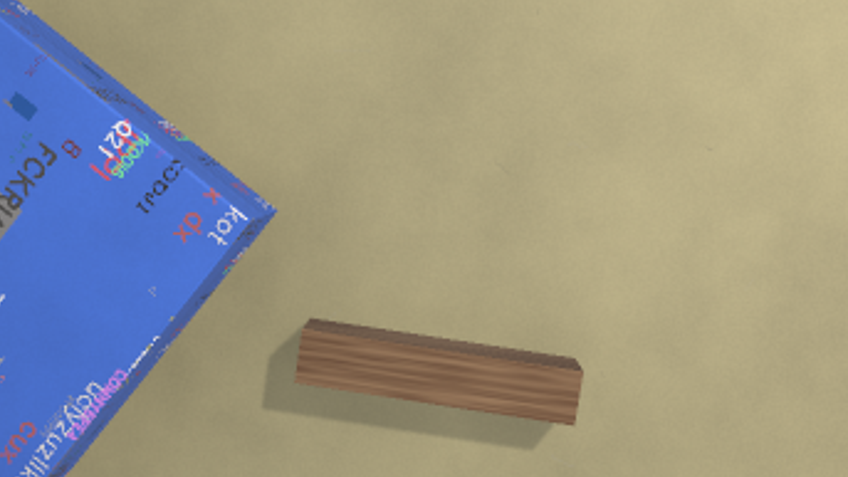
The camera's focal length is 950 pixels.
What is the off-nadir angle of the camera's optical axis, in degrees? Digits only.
5
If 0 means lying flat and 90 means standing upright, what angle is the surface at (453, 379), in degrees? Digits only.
0
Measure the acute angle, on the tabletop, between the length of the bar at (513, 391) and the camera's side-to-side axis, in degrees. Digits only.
8
